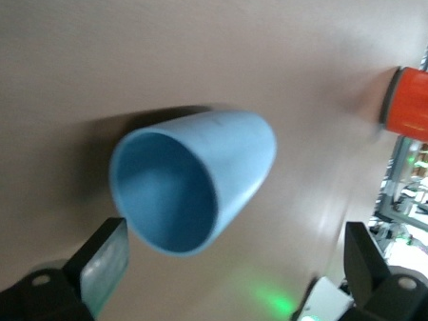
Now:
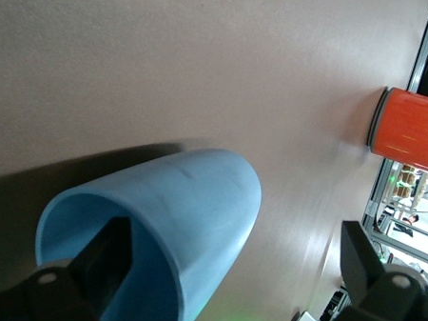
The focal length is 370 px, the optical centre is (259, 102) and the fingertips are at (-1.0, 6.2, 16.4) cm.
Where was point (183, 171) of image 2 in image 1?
[216, 122]
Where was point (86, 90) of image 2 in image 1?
[138, 60]
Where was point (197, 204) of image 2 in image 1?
[226, 144]
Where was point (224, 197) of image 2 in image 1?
[247, 141]
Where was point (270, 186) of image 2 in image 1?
[286, 151]
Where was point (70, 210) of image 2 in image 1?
[140, 144]
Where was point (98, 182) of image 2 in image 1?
[156, 126]
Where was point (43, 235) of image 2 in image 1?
[118, 166]
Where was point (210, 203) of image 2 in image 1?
[237, 143]
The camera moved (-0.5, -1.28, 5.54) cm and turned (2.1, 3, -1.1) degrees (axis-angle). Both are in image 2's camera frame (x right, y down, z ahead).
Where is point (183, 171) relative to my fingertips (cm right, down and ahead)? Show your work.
Same point in image 1: (216, 122)
Lens distortion: small
With the camera's turn undone = (216, 122) rotated by (-2.1, -3, 1.1) degrees = (196, 135)
Disparity in y = 135 − 171 = -36 px
Pixels from centre = 135 − 102 = 33 px
Depth = (focal length × move down − pixels from centre × move ahead) ÷ disparity = (370 × (-1.28) − 33 × 5.54) ÷ (-36) = (-473.6 − 182.82) ÷ (-36) = -656.42 ÷ (-36) = 18.2 cm
Right of the camera = (x − centre x) × depth ÷ focal length = (183 − 259) × 18.2 ÷ 370 = -3.7 cm
Down from the camera = (y − centre y) × depth ÷ focal length = (171 − 102) × 18.2 ÷ 370 = 3.4 cm
Offset = (right, down, depth) − fingertips = (-3.7, 3.4, 18.2) − (-1.0, 6.2, 16.4) = (-2.7, -2.8, 1.8) cm
Between the fingers? no
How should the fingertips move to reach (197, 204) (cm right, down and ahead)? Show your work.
Same point in image 1: (226, 144)
Lens distortion: small
With the camera's turn undone = (226, 144) rotated by (-2.1, -3, 1.1) degrees = (205, 157)
Disparity in y = 157 − 204 = -47 px
Pixels from centre = 157 − 102 = 55 px
Depth = (focal length × move down − pixels from centre × move ahead) ÷ disparity = (370 × (-1.28) − 55 × 5.54) ÷ (-47) = (-473.6 − 304.7) ÷ (-47) = -778.3 ÷ (-47) = 16.6 cm
Right of the camera = (x − centre x) × depth ÷ focal length = (197 − 259) × 16.6 ÷ 370 = -2.8 cm
Down from the camera = (y − centre y) × depth ÷ focal length = (204 − 102) × 16.6 ÷ 370 = 4.6 cm
Offset = (right, down, depth) − fingertips = (-2.8, 4.6, 16.6) − (-1.0, 6.2, 16.4) = (-1.8, -1.6, 0.2) cm
Between the fingers? maybe
